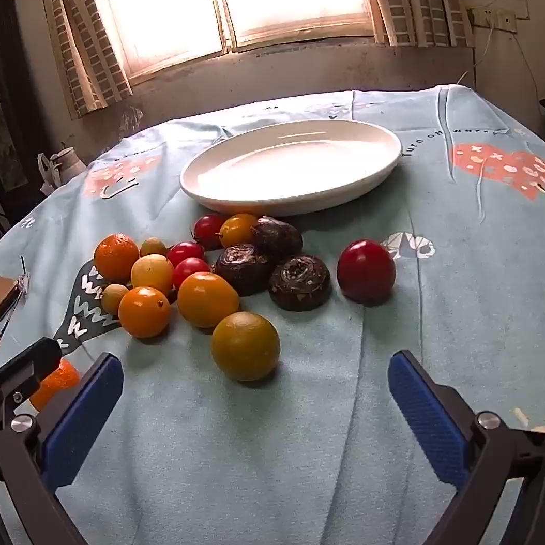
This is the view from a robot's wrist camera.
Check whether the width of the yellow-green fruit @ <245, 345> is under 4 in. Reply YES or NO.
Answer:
YES.
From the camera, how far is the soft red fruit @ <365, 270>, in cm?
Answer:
Depth: 18.6 cm.
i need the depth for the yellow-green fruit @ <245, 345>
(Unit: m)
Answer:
About 0.163 m.
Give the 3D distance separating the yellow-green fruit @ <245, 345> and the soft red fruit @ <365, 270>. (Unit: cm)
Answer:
approx 8.5 cm
